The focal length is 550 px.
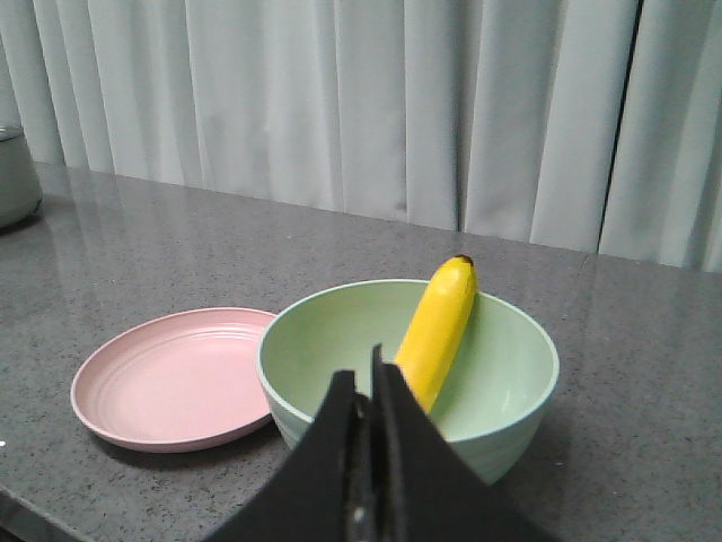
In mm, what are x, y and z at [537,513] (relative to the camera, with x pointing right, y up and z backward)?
(117, -166, -365)

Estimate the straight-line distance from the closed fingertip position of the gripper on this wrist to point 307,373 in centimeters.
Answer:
31.7

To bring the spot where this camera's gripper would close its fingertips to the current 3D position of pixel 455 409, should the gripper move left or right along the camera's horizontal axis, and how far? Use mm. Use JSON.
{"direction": "right", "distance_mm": 73}

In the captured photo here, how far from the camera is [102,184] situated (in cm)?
112.3

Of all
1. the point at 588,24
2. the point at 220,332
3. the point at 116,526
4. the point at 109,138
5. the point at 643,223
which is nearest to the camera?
the point at 116,526

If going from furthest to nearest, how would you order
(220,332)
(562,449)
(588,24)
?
1. (588,24)
2. (220,332)
3. (562,449)

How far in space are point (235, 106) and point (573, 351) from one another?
0.700 m

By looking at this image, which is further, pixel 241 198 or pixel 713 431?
pixel 241 198

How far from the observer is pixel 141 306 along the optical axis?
2.097 ft

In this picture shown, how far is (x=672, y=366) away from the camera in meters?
0.517

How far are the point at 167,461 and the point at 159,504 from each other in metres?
0.040

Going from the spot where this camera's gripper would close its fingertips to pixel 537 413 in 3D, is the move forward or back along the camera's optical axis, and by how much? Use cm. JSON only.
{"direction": "forward", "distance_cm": 19.9}

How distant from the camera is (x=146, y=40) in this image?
1.023 meters

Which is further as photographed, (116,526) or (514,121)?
(514,121)

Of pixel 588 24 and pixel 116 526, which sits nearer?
pixel 116 526

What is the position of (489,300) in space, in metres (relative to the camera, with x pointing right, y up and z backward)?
(0.103, -0.033, -0.435)

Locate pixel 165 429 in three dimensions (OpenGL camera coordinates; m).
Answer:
(-0.150, -0.134, -0.437)

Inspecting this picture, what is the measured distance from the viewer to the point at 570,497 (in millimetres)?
378

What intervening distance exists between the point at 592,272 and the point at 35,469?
62.6 cm

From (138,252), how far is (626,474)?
2.158ft

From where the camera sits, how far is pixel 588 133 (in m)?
0.715

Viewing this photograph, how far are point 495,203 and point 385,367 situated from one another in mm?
734

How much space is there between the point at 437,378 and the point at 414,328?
40mm

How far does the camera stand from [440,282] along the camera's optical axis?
425mm

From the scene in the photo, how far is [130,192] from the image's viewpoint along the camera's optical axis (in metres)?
1.068

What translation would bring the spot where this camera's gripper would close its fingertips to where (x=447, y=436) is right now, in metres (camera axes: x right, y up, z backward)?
(0.064, -0.101, -0.300)

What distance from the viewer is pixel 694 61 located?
2.108 ft
